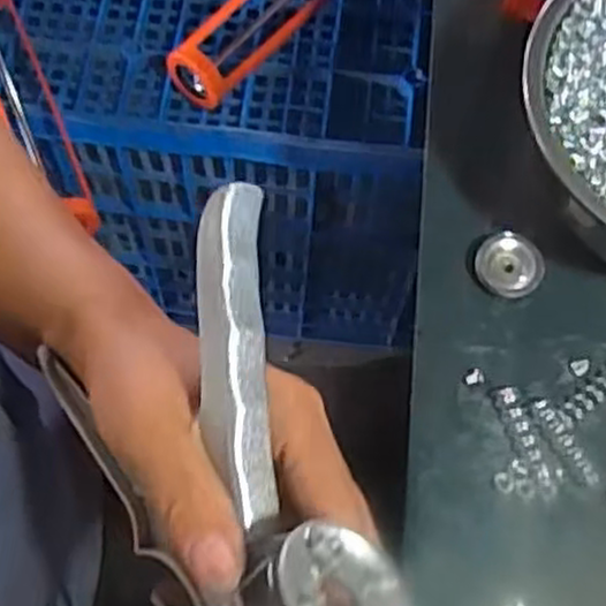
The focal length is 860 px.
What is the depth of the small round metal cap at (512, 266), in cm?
45.9
